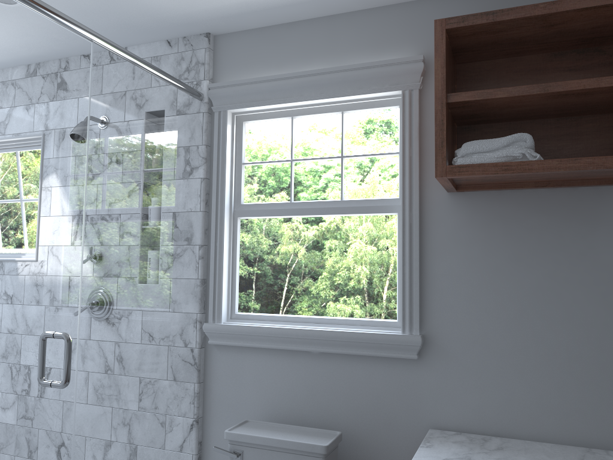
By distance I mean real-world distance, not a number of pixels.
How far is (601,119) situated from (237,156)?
158 centimetres

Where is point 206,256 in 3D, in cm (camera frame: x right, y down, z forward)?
(-48, 13, 256)

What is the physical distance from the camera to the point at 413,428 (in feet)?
7.03

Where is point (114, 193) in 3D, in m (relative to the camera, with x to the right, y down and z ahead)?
(-1.92, -0.37, 5.32)

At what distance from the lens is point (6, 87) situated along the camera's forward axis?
5.49m

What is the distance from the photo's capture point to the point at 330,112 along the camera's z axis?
2461 millimetres

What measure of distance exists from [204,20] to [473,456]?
7.07ft

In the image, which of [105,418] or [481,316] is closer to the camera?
[481,316]

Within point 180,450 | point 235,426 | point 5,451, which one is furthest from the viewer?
point 180,450

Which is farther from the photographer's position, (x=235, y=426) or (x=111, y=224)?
(x=111, y=224)

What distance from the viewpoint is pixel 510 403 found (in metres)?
2.02

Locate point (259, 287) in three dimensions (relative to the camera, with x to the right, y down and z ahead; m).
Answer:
(-1.31, 1.59, 14.79)

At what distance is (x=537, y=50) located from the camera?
6.65ft

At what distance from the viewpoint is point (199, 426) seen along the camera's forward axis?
248cm

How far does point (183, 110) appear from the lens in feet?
20.6

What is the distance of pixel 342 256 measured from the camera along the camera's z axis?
48.5 feet

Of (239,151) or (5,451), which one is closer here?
(239,151)

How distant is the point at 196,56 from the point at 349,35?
0.78m

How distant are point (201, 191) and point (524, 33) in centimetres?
153

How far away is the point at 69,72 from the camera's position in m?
5.75

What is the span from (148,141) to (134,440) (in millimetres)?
3118

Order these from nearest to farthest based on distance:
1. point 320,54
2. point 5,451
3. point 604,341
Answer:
point 604,341 → point 320,54 → point 5,451

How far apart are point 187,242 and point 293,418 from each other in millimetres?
3504
